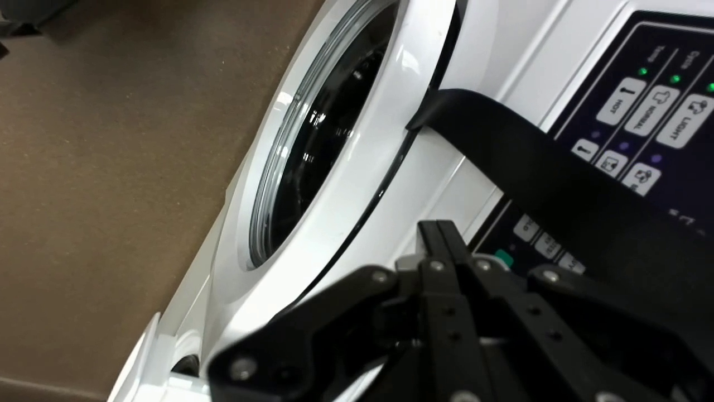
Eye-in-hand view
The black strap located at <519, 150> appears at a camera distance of 0.21m.
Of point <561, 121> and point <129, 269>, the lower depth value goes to point <561, 121>.
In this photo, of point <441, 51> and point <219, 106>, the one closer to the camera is point <441, 51>.
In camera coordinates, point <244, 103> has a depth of 1.02m.
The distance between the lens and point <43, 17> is 0.84m.
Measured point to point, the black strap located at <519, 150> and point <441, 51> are 0.16m apart.
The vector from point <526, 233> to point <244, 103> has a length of 0.93m.
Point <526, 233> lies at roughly 0.21m from the camera.
